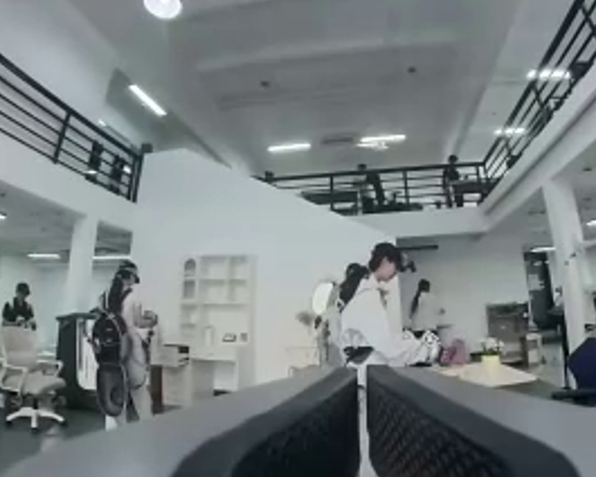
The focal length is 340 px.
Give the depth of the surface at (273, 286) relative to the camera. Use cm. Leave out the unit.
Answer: 442.2
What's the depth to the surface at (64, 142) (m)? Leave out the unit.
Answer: 4.201
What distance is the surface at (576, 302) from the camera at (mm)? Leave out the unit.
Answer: 2742
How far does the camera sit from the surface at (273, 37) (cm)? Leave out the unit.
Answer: 553.9
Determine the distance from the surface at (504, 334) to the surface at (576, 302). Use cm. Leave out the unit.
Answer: 289.1
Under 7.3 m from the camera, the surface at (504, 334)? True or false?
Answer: true
